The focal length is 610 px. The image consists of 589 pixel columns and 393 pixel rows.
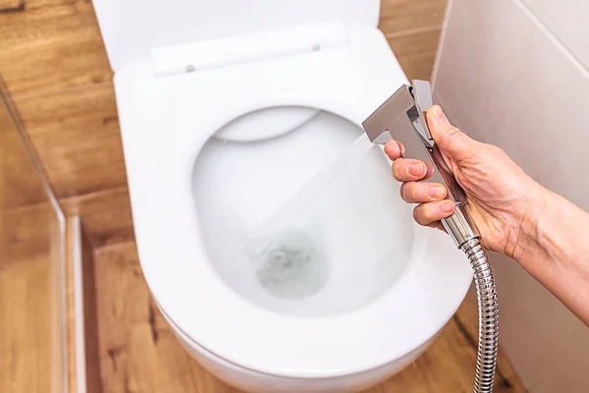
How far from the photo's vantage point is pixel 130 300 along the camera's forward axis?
3.34 feet

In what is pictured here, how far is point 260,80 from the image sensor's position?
29.2 inches

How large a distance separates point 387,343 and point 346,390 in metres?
0.08

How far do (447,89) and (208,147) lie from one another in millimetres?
426

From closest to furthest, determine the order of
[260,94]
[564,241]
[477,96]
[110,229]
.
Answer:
[564,241]
[260,94]
[477,96]
[110,229]

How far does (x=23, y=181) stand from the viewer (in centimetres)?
86

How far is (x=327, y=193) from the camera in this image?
0.80 metres

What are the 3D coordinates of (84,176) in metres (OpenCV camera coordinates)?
(-0.34, -0.03, 0.97)

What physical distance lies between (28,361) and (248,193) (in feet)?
1.15

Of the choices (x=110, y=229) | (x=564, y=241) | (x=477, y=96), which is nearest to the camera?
(x=564, y=241)

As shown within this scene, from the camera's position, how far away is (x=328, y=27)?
79 cm

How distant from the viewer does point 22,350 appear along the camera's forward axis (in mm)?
771

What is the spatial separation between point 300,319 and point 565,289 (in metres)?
0.24

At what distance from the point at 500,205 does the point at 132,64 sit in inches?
18.7

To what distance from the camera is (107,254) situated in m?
1.08

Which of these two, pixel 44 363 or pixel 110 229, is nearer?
pixel 44 363

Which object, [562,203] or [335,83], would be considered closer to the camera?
[562,203]

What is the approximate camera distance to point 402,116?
0.52 meters

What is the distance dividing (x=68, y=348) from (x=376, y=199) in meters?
0.51

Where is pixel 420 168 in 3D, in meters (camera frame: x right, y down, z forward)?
(0.11, -0.02, 0.52)

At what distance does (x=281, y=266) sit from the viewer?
2.72 ft

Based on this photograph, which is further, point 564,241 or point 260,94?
point 260,94

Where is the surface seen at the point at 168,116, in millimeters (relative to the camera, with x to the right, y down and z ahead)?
(-145, -92, 700)
